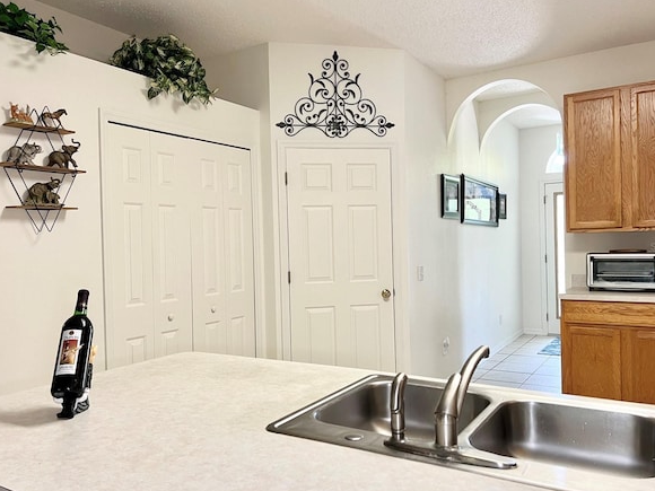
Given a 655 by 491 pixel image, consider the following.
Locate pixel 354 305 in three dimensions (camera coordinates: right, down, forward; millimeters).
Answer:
(189, 425, 3900)

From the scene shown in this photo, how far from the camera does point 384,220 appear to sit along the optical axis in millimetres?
3936

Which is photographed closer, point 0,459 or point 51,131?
point 0,459

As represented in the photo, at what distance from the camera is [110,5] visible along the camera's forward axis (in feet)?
10.2

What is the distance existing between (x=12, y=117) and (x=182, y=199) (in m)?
1.03

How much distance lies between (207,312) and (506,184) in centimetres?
448

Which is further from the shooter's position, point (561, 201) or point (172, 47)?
point (561, 201)

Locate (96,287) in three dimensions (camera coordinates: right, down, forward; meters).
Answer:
(-1.15, 0.21, 2.75)

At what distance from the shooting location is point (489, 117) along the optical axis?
5.58 meters

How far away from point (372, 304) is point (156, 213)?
164 cm

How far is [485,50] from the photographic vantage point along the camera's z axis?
13.0 ft

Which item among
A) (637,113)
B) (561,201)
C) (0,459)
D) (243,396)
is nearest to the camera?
(0,459)

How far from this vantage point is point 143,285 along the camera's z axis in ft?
9.88

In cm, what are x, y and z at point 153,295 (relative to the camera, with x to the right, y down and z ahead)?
(-97, 28, 306)

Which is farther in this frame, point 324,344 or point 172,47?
point 324,344

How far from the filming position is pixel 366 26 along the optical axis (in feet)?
11.5

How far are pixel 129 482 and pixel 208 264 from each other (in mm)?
2426

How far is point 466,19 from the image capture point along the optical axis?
11.1 ft

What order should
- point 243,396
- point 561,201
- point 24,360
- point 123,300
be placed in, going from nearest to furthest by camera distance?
point 243,396, point 24,360, point 123,300, point 561,201

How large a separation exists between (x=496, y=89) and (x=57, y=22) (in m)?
3.72

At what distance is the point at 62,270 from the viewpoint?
8.52 ft

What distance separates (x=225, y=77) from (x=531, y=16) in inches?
82.5

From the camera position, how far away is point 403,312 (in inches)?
155
